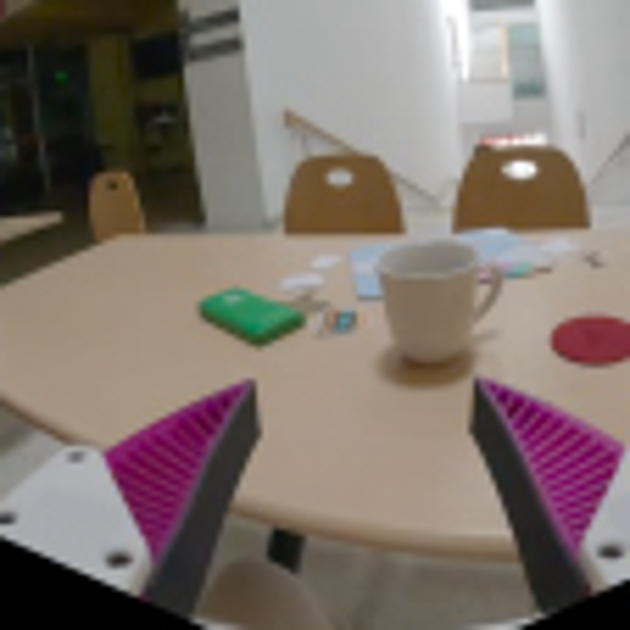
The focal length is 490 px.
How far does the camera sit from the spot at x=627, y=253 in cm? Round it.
56

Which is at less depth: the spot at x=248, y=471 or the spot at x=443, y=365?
spot at x=248, y=471

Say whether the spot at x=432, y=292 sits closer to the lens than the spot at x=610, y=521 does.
No

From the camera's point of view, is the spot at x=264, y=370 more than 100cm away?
No

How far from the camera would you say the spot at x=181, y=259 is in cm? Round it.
87

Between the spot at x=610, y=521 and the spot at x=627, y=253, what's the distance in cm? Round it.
61

